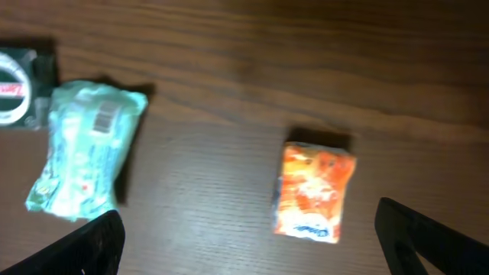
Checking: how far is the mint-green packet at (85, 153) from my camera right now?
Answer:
190 mm
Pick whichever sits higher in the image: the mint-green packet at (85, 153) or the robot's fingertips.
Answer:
the mint-green packet at (85, 153)
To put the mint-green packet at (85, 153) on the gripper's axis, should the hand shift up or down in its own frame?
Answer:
down
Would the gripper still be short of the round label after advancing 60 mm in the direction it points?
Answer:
yes
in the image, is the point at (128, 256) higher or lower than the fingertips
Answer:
lower
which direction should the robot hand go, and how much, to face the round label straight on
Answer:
left by 173 mm, up by 34 mm
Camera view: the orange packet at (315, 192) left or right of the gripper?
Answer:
right
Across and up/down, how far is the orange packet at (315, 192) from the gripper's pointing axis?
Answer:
right by 54 mm, down by 44 mm
